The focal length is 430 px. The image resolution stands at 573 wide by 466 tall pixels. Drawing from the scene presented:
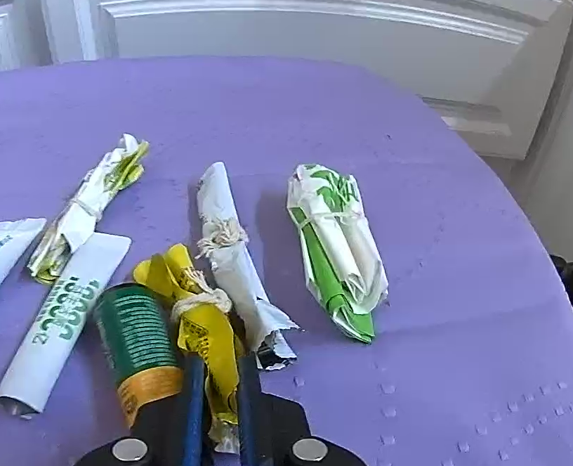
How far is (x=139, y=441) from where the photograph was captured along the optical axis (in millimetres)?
74

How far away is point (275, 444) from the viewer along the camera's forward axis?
82mm

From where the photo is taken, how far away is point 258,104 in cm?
29.4

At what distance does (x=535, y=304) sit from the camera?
17.8cm

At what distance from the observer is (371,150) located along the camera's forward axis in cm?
26.1

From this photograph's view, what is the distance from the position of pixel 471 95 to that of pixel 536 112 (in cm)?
14.7

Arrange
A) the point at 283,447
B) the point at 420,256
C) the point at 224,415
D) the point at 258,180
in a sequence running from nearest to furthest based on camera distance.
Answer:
1. the point at 283,447
2. the point at 224,415
3. the point at 420,256
4. the point at 258,180

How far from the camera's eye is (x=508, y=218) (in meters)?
0.225

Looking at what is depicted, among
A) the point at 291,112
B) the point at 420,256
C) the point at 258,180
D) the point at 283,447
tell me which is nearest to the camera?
the point at 283,447

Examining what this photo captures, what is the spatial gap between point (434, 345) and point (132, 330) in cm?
11.3

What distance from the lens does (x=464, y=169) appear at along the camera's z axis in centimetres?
25.7

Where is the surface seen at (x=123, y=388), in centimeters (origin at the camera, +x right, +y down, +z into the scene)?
(-4.9, 4.7, 11.9)

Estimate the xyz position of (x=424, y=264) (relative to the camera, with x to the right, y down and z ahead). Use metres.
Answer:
(0.064, 0.014, 0.192)

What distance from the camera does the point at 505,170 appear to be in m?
0.763

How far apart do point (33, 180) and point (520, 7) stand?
25.72 inches

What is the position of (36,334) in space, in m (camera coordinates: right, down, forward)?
(-0.086, 0.035, 0.130)

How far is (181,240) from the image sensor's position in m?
0.191

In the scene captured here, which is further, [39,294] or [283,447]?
[39,294]

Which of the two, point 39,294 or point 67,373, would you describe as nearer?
point 67,373

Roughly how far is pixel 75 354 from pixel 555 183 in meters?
0.778

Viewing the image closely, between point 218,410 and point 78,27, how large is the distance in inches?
21.10

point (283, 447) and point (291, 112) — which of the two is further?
point (291, 112)

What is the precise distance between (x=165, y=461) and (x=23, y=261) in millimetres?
142
